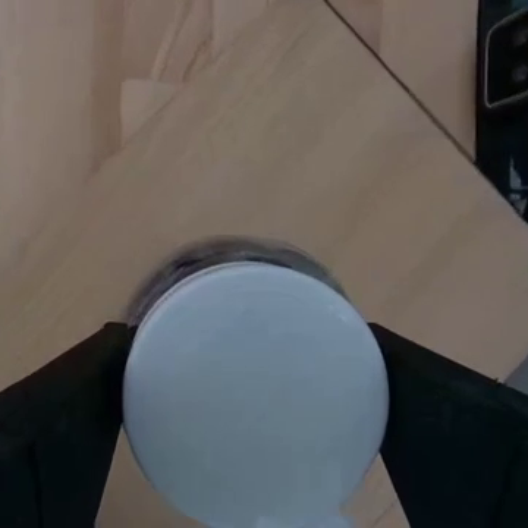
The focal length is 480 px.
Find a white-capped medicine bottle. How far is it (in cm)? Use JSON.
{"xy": [255, 395], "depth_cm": 8.3}
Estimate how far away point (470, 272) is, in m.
0.19
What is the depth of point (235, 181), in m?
0.18
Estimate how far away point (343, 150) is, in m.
0.18
